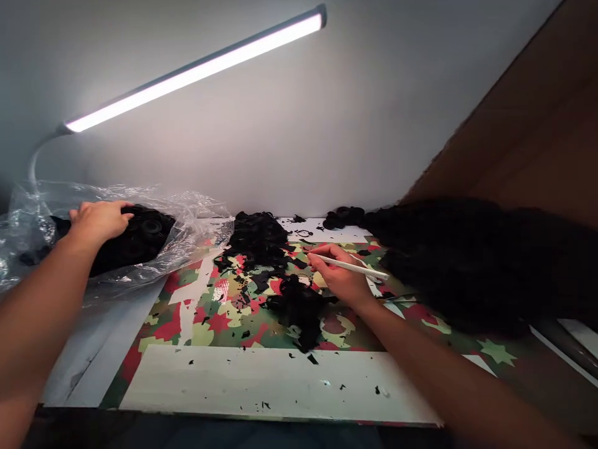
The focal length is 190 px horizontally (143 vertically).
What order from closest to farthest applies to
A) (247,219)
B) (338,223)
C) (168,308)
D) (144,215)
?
(168,308) < (144,215) < (247,219) < (338,223)

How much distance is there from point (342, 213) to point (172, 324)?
0.519 meters

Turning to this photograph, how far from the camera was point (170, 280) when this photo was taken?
352 mm

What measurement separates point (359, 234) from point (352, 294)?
0.299 meters

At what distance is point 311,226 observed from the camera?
579 mm

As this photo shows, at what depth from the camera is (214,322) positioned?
0.305 metres

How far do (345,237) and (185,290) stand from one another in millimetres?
423

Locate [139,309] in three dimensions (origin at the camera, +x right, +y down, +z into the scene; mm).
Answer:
(-278, 200, 294)

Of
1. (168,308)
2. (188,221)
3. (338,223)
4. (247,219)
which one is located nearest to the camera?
(168,308)

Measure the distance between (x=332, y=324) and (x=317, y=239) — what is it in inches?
10.08

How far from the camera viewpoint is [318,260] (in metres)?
0.339

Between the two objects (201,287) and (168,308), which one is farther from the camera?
(201,287)

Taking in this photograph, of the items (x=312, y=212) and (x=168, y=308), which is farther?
(x=312, y=212)

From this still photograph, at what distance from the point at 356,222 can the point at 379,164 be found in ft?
0.862

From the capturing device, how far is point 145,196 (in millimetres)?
353

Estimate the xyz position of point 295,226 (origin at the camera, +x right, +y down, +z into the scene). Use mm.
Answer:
(-15, 6, 572)

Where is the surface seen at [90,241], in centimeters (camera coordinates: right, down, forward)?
(-28.1, 3.2, 20.9)

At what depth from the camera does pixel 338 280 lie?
316 millimetres

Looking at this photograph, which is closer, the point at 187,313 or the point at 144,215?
the point at 187,313

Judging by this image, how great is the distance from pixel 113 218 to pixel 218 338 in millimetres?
302

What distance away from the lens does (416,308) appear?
1.318 ft

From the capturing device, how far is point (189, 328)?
28.8 centimetres

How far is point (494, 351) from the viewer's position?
14.23 inches
